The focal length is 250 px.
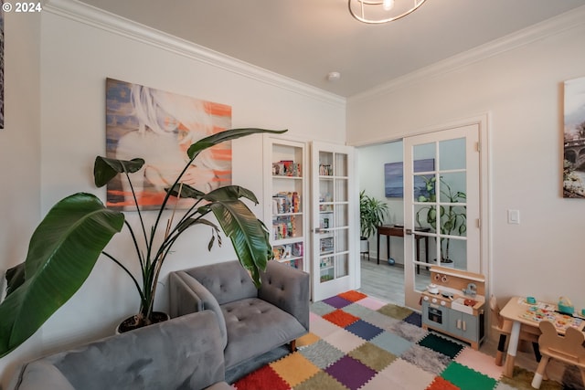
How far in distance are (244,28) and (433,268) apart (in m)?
2.91

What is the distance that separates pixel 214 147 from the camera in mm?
2408

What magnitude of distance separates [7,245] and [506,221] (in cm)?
349

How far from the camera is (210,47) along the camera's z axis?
7.71ft

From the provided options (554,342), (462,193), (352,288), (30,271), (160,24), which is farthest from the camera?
(352,288)

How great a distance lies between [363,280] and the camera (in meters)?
3.85

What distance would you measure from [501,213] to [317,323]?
2.04m

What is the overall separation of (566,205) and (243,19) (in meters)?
2.95

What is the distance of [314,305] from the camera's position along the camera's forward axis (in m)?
2.98

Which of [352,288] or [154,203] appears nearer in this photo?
[154,203]

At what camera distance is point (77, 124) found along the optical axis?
6.01ft

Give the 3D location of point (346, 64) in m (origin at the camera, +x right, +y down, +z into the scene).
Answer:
(0.58, -1.40, 2.64)

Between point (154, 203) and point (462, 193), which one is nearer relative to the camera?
point (154, 203)

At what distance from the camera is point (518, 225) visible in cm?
217

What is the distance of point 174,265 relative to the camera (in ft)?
7.29

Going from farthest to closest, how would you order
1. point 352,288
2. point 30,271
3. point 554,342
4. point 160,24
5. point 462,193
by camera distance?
point 352,288 > point 462,193 > point 160,24 > point 554,342 > point 30,271

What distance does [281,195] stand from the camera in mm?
3084

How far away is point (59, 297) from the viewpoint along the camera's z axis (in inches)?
26.2

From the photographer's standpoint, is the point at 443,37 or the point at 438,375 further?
the point at 443,37

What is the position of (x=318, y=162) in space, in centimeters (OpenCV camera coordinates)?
(34, -42, 318)

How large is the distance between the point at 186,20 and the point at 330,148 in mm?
2033

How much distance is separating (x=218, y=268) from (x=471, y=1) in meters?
2.91

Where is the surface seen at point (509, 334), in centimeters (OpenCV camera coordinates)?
(163, 105, 185)
